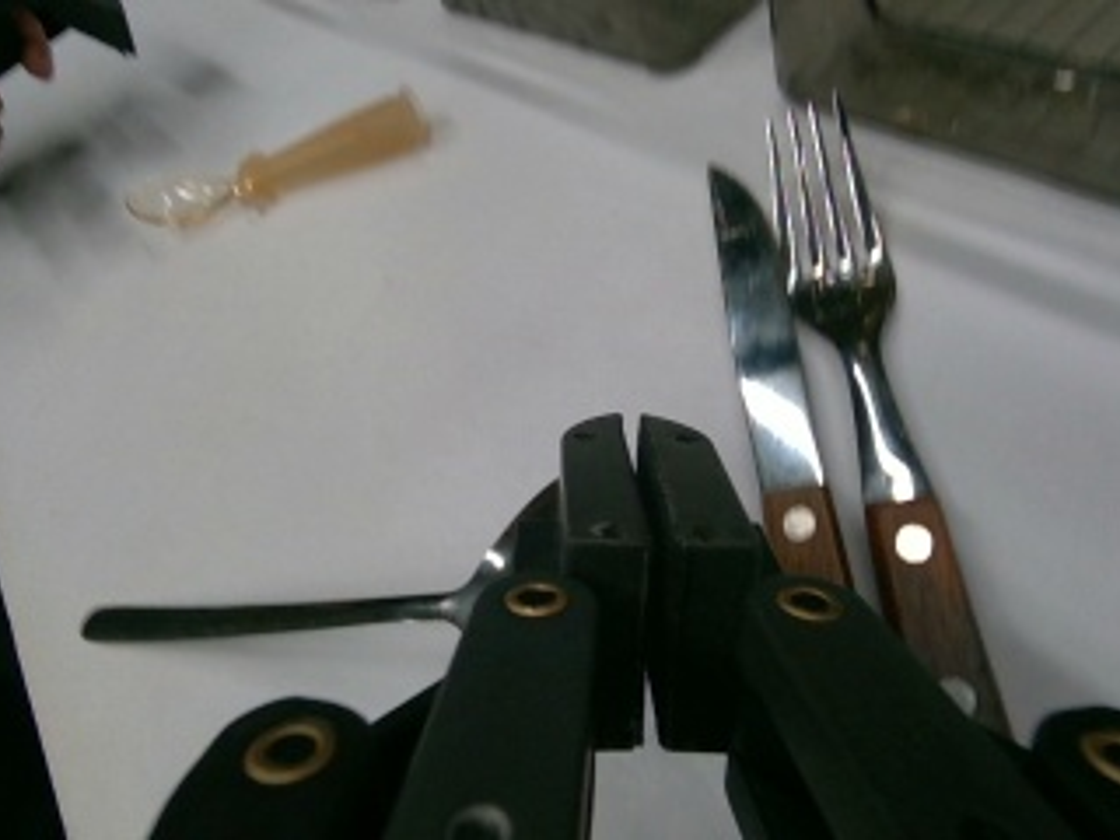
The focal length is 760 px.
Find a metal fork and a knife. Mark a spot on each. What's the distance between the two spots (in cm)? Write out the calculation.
Metal fork: at (838, 285), depth ≈ 17.7 cm
Knife: at (803, 533), depth ≈ 14.1 cm
Offset in the image plane ≈ 5.6 cm
Depth offset = 17.7 - 14.1 = 3.6 cm
Straight-line distance = √(offset in the image plane² + depth offset²) = √(5.6² + 3.6²) = 6.7 cm
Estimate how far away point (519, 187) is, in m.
0.244
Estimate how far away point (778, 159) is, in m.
0.208
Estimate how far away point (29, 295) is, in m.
0.332
